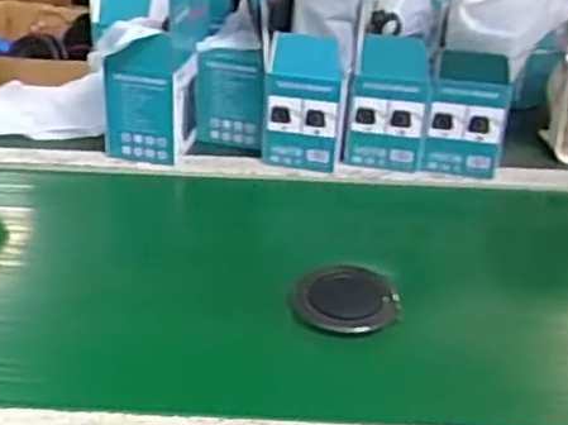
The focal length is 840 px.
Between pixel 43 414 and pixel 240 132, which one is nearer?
pixel 43 414

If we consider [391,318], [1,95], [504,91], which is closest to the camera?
[391,318]

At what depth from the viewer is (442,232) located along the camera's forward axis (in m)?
0.931

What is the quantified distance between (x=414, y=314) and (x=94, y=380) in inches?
19.95

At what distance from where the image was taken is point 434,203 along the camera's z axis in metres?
0.919

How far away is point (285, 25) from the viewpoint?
0.934 metres

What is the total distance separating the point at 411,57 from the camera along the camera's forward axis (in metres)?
0.911

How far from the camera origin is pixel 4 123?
1000mm

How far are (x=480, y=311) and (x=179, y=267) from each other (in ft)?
1.257

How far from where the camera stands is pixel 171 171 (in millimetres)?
952

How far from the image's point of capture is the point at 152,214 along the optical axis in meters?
1.032

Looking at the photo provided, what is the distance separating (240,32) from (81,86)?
0.697ft

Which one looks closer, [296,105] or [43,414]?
[43,414]

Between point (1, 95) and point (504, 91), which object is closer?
point (504, 91)

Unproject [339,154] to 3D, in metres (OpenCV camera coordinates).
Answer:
(0.063, -0.066, 0.970)

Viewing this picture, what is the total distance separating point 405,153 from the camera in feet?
3.154

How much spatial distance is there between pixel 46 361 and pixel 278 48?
607 mm

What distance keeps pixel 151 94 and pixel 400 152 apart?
288mm

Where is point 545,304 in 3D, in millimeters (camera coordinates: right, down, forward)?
(277, 98, 900)

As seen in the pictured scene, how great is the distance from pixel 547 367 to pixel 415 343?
0.540 feet

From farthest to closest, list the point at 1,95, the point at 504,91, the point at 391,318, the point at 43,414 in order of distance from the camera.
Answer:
the point at 1,95 → the point at 504,91 → the point at 391,318 → the point at 43,414

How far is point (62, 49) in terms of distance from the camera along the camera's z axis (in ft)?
3.672

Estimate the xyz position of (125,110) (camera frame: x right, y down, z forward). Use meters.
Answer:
(-0.179, -0.115, 0.944)
